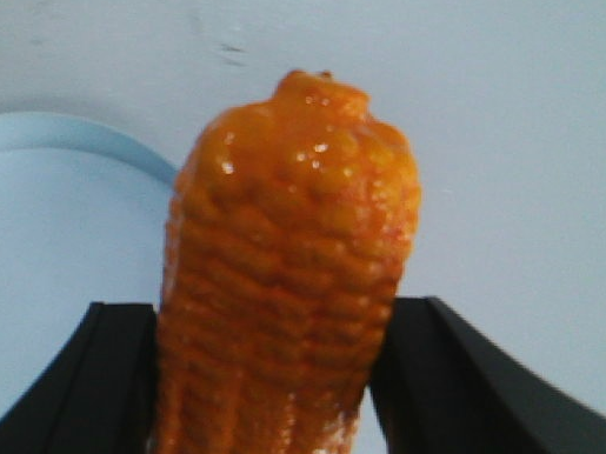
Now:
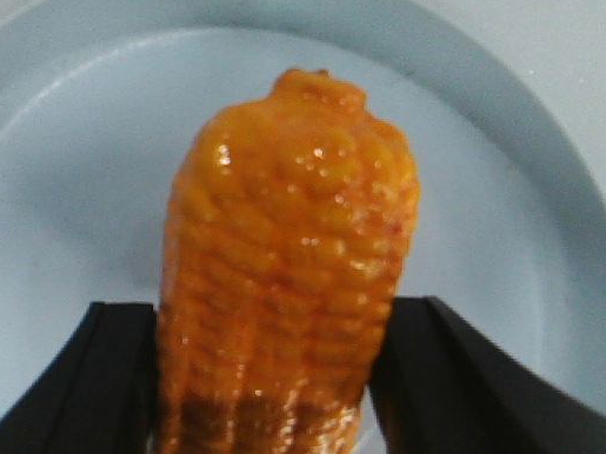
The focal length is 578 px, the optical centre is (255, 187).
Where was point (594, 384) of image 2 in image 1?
hidden
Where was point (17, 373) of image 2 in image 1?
out of view
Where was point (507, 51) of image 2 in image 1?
[153, 139]
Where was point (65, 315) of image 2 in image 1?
out of view
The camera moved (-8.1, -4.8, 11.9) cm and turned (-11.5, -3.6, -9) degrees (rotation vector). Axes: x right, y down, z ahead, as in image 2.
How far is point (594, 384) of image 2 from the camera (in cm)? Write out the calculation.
In image 1: hidden, so can't triangulate
Depth ≈ 14.1 cm
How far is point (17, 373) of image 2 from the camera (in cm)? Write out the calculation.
In image 1: out of view, so can't triangulate
Depth ≈ 15.0 cm
